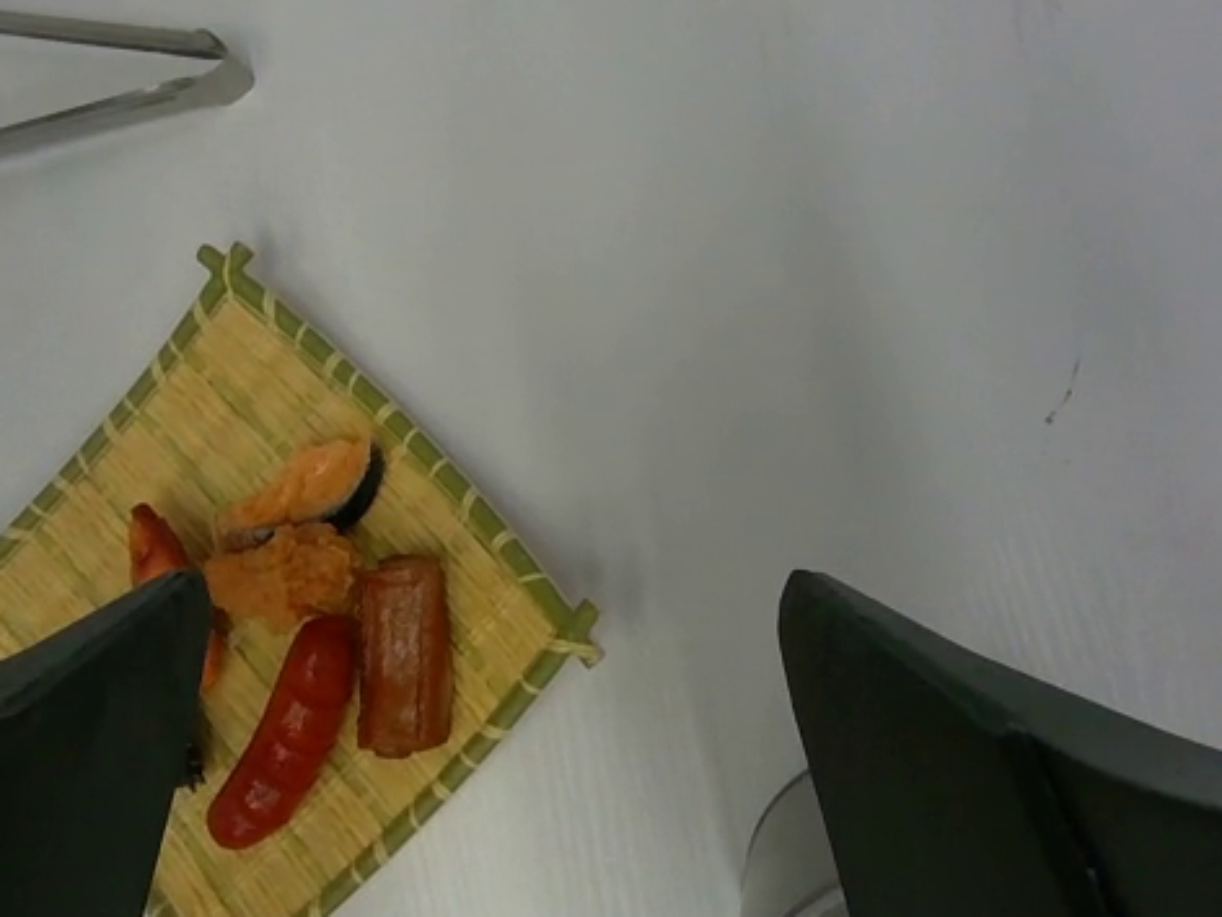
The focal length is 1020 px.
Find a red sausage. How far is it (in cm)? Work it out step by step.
Location: (293, 739)
Endpoints: (234, 849), (350, 620)
Apparent size = √((350 − 234)² + (849 − 620)²) = 257 px
Real size ≈ 9.5 cm
Distance from the camera = focal length × real size ÷ apparent size = 1020 × 9.5 ÷ 257 = 37.7 cm
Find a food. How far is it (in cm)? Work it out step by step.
Location: (402, 597)
Endpoints: (405, 558), (405, 755)
Apparent size = 755 − 558 = 197 px
Real size ≈ 7.1 cm
Distance from the camera = focal length × real size ÷ apparent size = 1020 × 7.1 ÷ 197 = 36.8 cm
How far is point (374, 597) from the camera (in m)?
0.369
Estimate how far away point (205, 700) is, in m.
0.408
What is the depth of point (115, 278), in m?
0.442
